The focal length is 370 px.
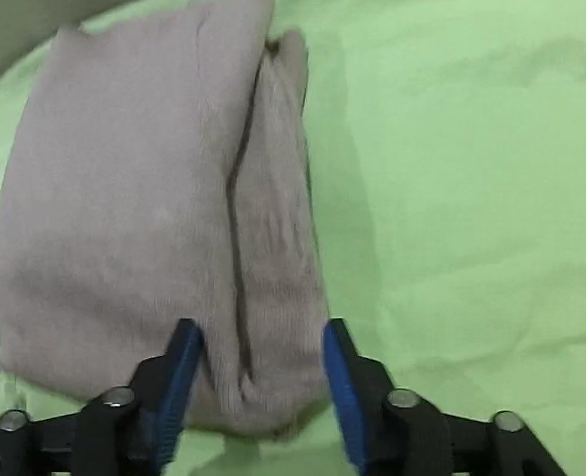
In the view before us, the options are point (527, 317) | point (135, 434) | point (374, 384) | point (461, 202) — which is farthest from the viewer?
point (461, 202)

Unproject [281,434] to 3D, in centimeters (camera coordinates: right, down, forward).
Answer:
(-0.4, 9.2, 15.5)

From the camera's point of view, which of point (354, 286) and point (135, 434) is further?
point (354, 286)

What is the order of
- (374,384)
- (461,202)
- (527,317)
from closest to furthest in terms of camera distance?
1. (374,384)
2. (527,317)
3. (461,202)

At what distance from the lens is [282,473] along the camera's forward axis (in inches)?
5.89

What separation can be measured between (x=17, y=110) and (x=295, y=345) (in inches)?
15.79

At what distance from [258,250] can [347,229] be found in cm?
4.5

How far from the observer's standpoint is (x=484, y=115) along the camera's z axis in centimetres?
16.9

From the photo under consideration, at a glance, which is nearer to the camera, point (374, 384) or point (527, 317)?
point (374, 384)

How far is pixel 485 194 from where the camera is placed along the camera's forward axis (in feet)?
0.516

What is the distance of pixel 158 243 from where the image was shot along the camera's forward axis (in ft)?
0.478

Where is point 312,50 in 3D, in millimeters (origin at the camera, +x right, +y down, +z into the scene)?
(14, -117, 210)

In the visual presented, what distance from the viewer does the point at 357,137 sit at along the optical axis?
0.185 m

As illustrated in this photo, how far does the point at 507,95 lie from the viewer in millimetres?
169

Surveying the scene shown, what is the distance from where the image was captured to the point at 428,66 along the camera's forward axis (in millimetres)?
188

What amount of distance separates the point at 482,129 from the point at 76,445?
0.668 feet

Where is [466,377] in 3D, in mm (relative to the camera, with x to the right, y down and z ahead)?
(72, 57, 133)

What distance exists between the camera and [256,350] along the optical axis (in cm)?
14.9

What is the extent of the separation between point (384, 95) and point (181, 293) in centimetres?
14.6

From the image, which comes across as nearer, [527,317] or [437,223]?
[527,317]

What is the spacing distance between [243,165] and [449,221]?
9.8 cm

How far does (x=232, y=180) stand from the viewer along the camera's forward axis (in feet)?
0.534

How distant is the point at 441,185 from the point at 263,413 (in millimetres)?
129
